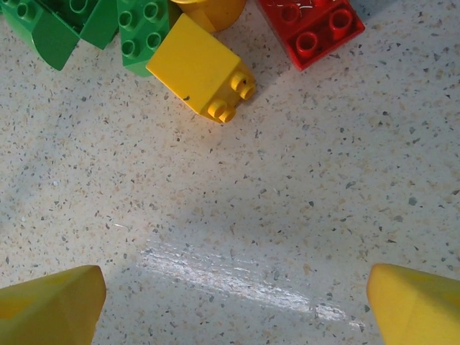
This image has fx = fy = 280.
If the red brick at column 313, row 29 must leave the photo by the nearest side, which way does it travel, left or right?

right

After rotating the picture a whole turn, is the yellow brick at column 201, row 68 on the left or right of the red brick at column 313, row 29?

left

